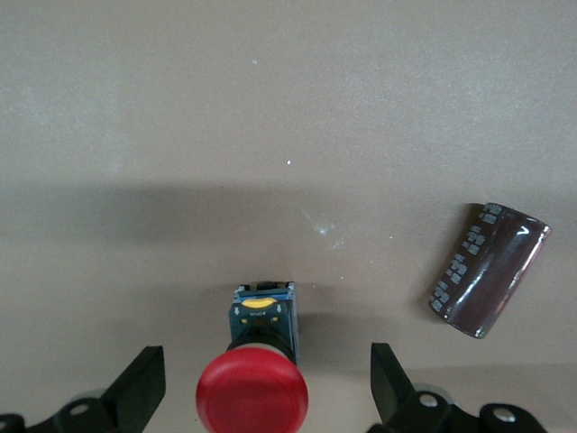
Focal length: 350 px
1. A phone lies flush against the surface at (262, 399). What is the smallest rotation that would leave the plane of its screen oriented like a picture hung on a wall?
86°
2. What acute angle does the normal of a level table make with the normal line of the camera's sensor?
10°
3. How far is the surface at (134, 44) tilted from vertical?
90°
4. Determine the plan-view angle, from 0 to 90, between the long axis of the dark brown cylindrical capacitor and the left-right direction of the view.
65°
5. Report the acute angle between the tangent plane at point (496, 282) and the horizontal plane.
13°
